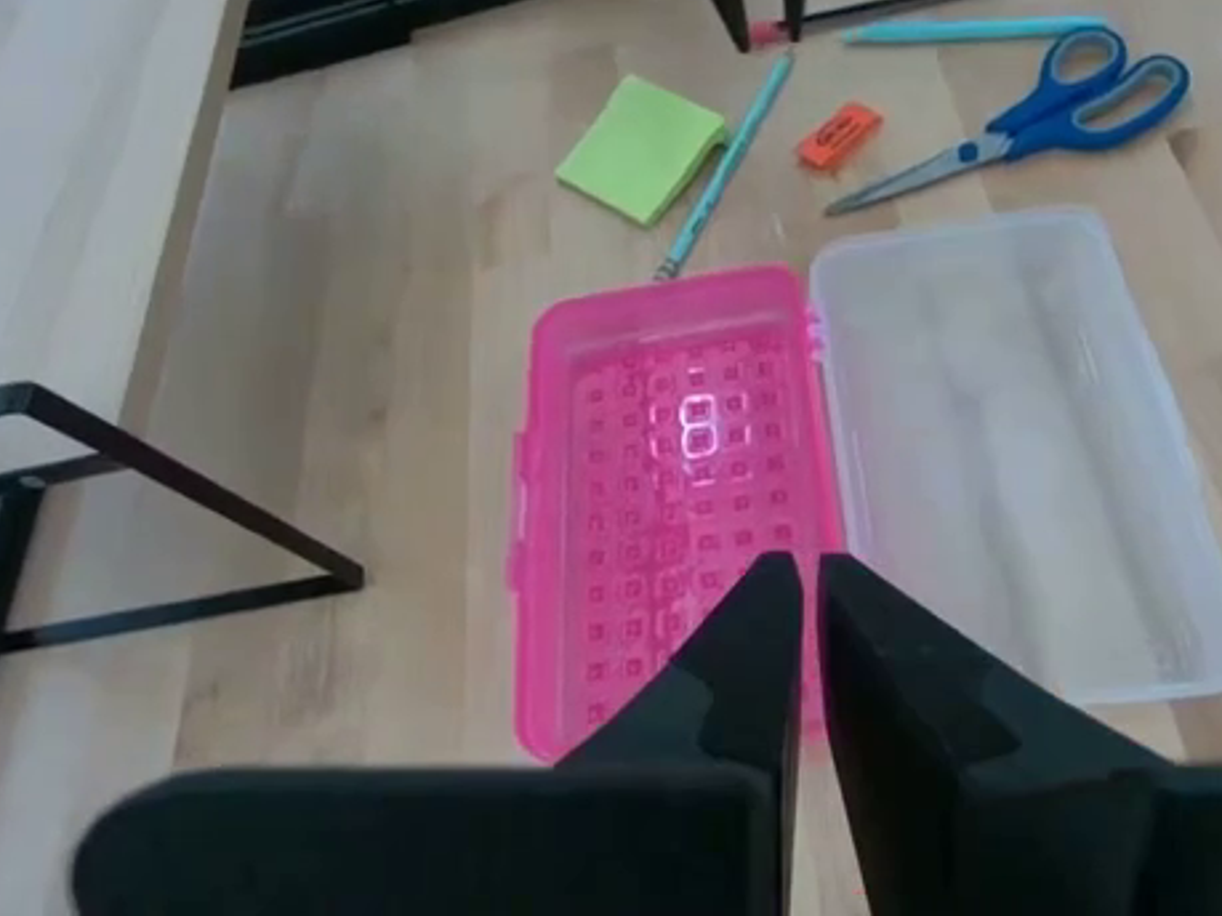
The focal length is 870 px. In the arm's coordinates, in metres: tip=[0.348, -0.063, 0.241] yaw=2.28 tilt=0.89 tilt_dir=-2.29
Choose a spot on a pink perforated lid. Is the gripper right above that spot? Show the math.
Pink perforated lid: pixel (666, 499)
Where the gripper would land: (877, 822)
Error right in the picture: about -0.082 m
Error up in the picture: about 0.138 m
Picture right, in the arm's axes = (cos(yaw), sin(yaw)) = (cos(2.28), sin(2.28)) = (-0.651, 0.759)
Picture up, in the arm's axes = (-sin(yaw), cos(yaw)) = (-0.759, -0.651)
Move = error right * picture right + error up * picture up = -0.082 * (-0.651, 0.759) + 0.138 * (-0.759, -0.651) = (-0.051, -0.152) m
Goal = tip + move = (0.348, -0.063) + (-0.051, -0.152) = (0.297, -0.215) m
Distance to move = sqrt((-0.051)^2 + (-0.152)^2) = 0.160 m
Lined up (within 0.02 m)? 0.160 >= 0.02, so no
